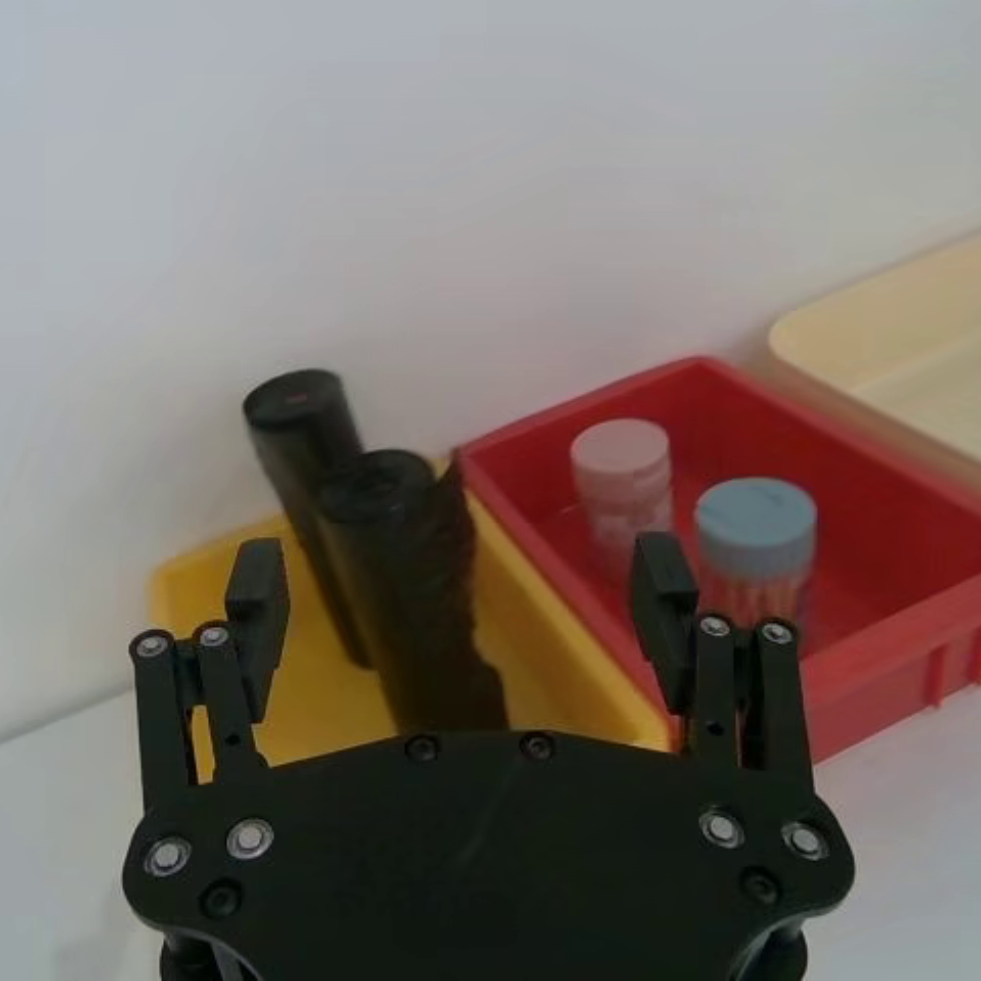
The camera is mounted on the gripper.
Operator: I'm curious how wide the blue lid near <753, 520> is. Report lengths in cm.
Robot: 4.8
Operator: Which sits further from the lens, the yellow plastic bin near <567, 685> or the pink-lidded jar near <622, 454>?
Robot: pink-lidded jar
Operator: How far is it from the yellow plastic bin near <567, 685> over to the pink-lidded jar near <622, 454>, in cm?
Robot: 13.3
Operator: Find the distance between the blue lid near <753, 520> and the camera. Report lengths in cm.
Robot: 35.3
